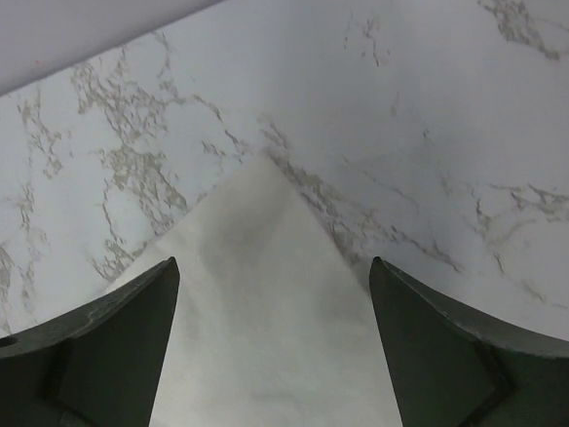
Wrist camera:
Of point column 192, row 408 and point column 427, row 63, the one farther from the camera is point column 192, row 408.
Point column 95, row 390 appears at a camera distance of 8.1 cm.
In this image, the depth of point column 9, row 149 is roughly 19.5 cm.
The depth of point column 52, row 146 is 18.9 cm.
